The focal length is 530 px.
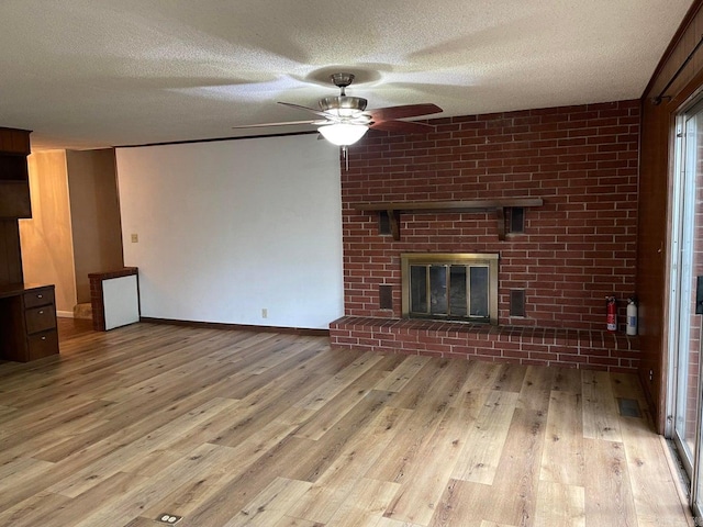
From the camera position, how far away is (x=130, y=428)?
3.42 m

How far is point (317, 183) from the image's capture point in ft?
18.4

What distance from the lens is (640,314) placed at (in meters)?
4.06

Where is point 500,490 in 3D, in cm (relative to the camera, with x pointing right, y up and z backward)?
(73, -111, -258)

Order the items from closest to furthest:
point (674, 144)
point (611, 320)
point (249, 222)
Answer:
point (674, 144) < point (611, 320) < point (249, 222)

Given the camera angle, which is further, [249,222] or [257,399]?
[249,222]

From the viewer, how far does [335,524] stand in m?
2.34

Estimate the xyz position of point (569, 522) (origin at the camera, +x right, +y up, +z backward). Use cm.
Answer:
(95, -113, -230)

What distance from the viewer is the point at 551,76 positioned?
3.43 metres

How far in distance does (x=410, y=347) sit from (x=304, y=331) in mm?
1373

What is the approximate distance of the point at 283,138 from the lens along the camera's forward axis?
18.6 feet

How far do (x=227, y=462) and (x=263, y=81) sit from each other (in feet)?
7.60

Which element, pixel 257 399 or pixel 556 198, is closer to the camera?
pixel 257 399

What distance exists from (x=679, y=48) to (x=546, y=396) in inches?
92.7

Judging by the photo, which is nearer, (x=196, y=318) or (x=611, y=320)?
(x=611, y=320)

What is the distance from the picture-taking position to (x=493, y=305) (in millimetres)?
4973

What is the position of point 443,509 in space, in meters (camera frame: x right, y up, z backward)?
(0.42, -1.13, -2.43)

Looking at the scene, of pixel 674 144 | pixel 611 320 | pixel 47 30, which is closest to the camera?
pixel 47 30

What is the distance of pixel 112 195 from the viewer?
7.30 meters

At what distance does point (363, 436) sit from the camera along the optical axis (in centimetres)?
323

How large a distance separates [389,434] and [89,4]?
8.84ft

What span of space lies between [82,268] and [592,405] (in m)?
6.43

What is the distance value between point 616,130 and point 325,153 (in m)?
2.73
